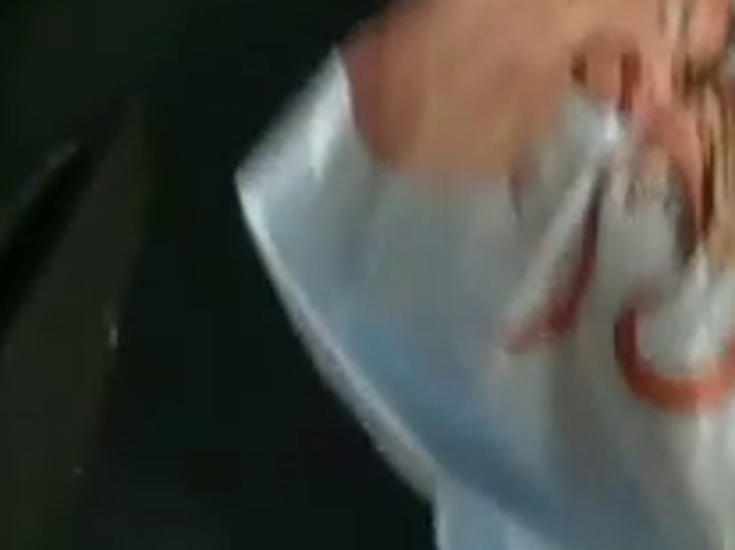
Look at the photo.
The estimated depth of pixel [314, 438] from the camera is 23 cm.
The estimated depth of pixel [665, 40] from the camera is 12 cm.
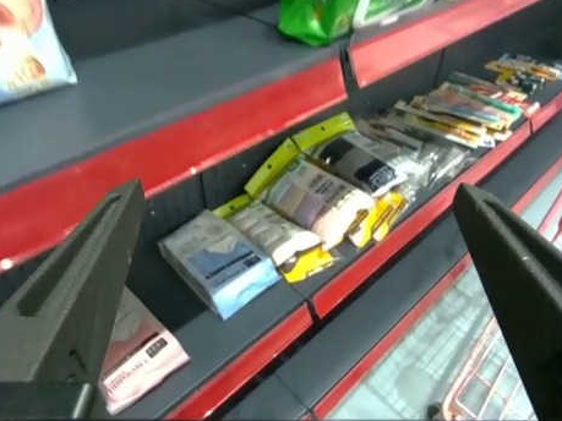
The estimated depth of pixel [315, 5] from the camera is 38 cm.
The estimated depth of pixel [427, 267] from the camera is 119 cm.
